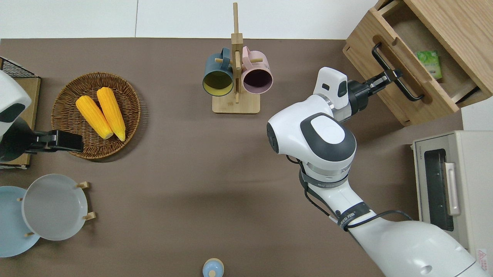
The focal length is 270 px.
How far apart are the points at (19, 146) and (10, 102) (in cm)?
8.6
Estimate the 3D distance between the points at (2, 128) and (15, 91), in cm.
5.2
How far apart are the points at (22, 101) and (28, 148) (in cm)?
12.2
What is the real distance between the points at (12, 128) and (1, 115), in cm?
5.1
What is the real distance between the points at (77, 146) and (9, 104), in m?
0.142
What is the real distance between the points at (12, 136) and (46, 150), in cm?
7.6
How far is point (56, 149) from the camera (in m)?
0.469
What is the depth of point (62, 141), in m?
0.447
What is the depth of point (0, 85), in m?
0.353
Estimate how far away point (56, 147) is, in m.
0.469
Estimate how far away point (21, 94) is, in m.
0.356
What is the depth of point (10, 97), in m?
0.350
